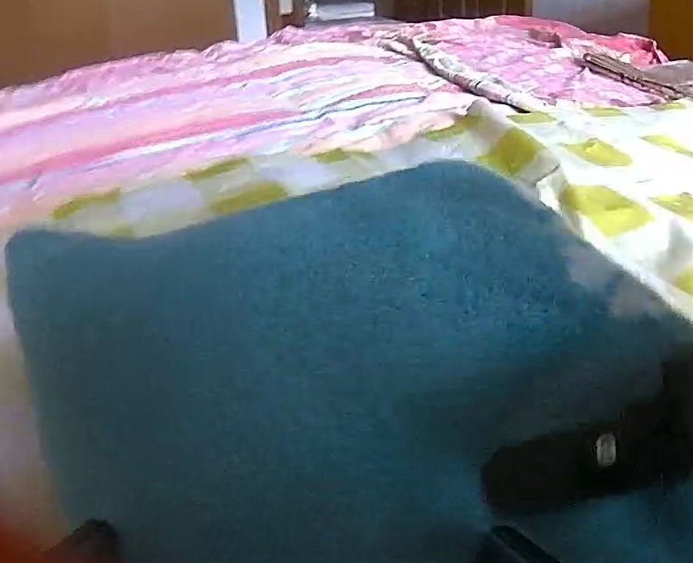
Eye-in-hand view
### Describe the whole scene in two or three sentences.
A teal, soft-looking piece of fabric lies in the foreground on top of patterned cloths, with black parts at the lower edge and lower right. Behind it is a wide surface like a bed, covered in pink and multicoloured fabric. Brown, wood-coloured surfaces are visible in the background.

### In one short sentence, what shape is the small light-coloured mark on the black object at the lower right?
It is a small, upright oval.

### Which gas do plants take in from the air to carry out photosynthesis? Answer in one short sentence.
Plants take in carbon dioxide for photosynthesis.

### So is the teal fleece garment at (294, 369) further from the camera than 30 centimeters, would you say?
No.

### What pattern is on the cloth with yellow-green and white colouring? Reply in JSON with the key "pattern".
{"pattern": "checked"}

